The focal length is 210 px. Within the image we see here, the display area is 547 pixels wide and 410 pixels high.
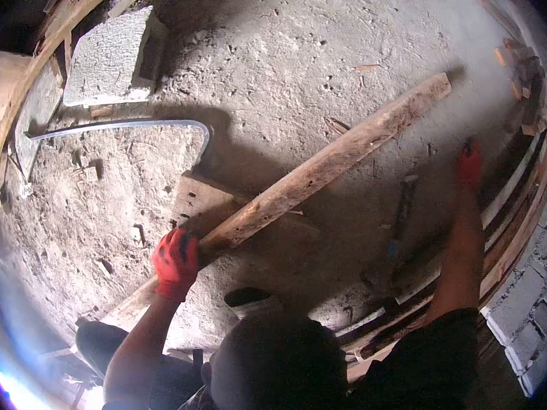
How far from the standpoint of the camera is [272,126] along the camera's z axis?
0.36m

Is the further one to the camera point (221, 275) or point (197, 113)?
point (221, 275)

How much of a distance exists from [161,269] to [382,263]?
20.23 inches

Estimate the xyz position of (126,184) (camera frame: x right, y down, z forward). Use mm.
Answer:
(-322, -46, 376)

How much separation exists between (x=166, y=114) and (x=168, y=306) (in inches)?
13.89

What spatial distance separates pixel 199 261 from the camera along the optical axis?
0.35m

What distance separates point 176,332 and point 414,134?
90.4cm

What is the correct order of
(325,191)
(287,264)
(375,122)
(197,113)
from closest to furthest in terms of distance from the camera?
(375,122)
(197,113)
(325,191)
(287,264)

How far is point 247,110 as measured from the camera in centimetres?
34.9

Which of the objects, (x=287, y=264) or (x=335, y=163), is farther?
(x=287, y=264)

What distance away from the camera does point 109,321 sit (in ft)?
1.41

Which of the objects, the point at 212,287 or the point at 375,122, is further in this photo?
the point at 212,287

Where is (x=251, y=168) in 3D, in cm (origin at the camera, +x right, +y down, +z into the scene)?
(-4.1, -6.9, 38.8)

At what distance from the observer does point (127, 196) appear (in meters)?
0.39

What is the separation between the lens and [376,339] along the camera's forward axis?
1.655 feet

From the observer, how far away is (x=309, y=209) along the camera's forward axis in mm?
425

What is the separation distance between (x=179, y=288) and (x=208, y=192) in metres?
0.18

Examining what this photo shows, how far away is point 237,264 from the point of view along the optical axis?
467mm

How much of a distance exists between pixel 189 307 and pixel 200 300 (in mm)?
54

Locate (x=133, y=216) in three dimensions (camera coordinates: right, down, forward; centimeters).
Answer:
(-32.4, 2.5, 40.7)

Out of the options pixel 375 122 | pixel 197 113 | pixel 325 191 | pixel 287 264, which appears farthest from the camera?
pixel 287 264

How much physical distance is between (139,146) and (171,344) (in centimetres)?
69.4

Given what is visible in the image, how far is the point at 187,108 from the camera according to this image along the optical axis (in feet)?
1.10
